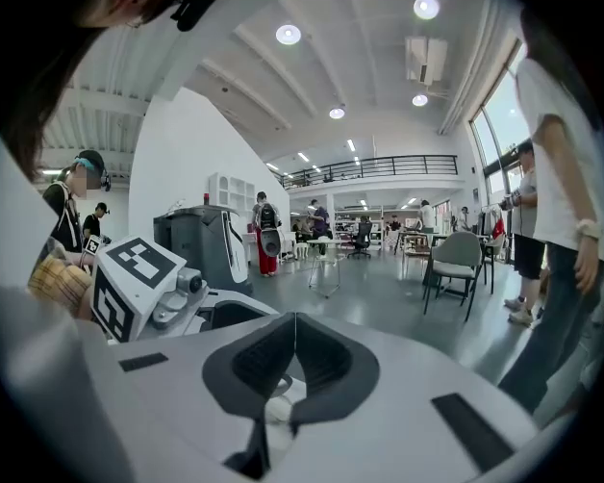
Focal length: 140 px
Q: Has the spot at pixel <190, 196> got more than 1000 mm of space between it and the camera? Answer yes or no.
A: Yes
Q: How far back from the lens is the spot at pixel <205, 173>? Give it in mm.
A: 2151 mm or so.
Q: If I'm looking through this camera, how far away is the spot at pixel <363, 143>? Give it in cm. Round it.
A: It's about 620 cm away.
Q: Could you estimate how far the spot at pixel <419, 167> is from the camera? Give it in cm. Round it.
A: It's 417 cm away.
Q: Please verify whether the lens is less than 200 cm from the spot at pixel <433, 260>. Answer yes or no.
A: Yes
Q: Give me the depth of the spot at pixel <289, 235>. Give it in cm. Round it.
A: Roughly 412 cm.
